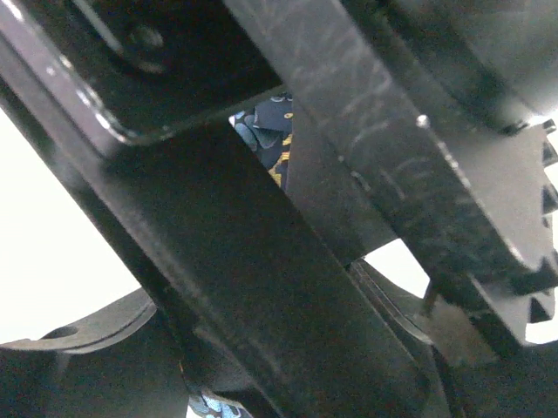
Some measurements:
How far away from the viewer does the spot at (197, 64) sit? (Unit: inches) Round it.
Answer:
2 in.
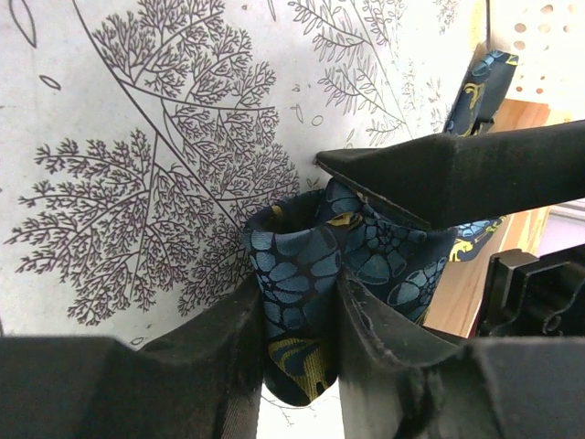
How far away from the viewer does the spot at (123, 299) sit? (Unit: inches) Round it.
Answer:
4 in.
